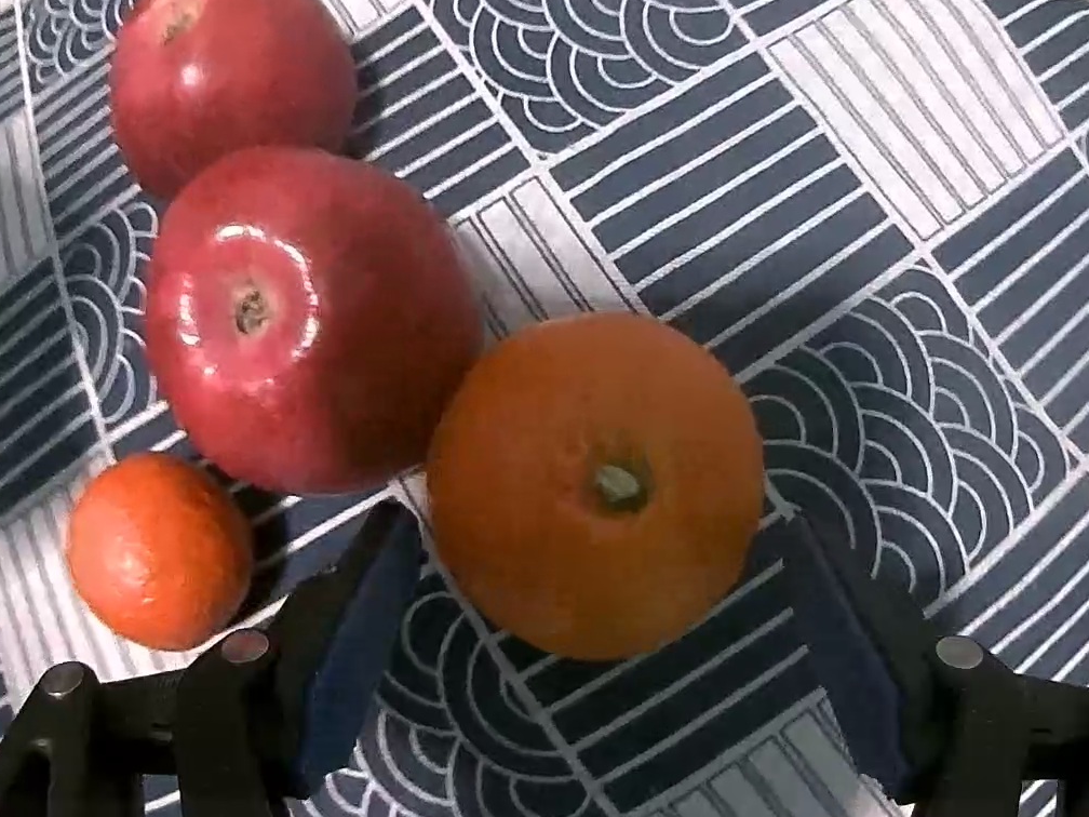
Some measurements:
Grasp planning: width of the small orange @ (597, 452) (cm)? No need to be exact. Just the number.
6

